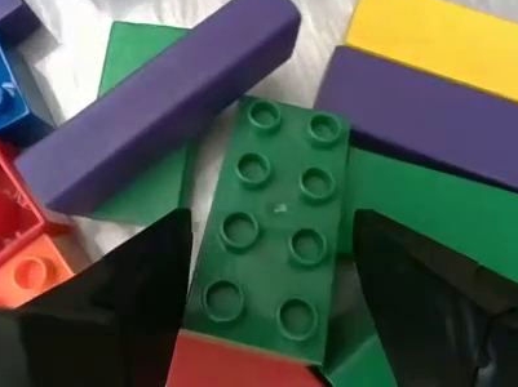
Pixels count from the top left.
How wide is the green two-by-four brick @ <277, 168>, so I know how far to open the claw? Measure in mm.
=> 31 mm
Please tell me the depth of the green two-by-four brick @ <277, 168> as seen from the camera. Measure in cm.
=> 10.7 cm
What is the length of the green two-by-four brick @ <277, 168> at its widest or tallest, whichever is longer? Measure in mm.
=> 61 mm
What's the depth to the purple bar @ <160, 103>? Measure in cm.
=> 9.9 cm
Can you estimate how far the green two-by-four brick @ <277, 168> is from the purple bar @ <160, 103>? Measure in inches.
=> 1.3 in
